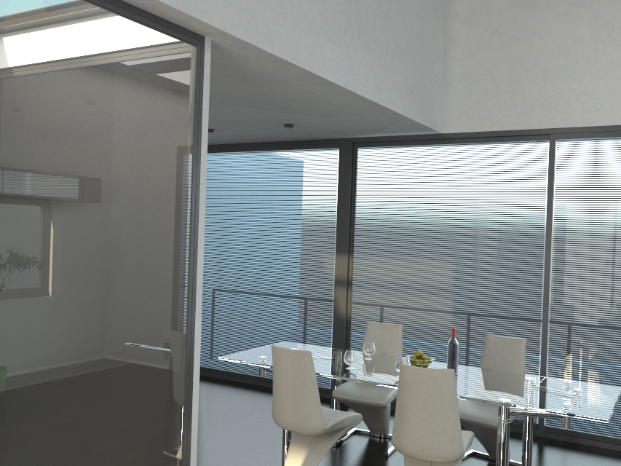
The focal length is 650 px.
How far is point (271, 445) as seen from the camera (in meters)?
5.14

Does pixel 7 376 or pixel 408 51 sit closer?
pixel 7 376

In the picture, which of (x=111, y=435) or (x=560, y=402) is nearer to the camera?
(x=111, y=435)

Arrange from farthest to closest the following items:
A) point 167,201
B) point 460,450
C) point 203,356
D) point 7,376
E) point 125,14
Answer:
point 203,356
point 460,450
point 167,201
point 125,14
point 7,376

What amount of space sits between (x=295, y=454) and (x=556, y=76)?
12.6ft

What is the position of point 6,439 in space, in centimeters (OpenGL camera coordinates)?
(-115, -78, -242)

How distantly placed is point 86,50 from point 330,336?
15.0ft

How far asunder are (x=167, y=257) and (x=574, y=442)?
13.5 ft

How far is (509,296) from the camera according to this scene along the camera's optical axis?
580cm

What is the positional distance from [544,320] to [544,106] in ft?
6.14

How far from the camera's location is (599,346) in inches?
213

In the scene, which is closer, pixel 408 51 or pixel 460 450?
pixel 460 450

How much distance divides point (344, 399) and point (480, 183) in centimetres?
236

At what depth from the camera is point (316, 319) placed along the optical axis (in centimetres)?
681

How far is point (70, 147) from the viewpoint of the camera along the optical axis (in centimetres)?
264

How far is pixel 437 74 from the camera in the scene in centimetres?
598

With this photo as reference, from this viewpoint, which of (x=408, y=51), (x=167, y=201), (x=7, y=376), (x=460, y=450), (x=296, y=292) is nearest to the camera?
(x=7, y=376)

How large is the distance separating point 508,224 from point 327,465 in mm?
2665

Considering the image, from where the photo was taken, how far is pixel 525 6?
228 inches

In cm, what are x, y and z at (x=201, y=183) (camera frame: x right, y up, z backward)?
(-57, 25, -335)

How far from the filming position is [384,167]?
6.44m

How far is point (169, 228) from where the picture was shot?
10.4ft

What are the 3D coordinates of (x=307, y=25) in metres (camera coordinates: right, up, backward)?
(-0.02, 1.26, -3.93)
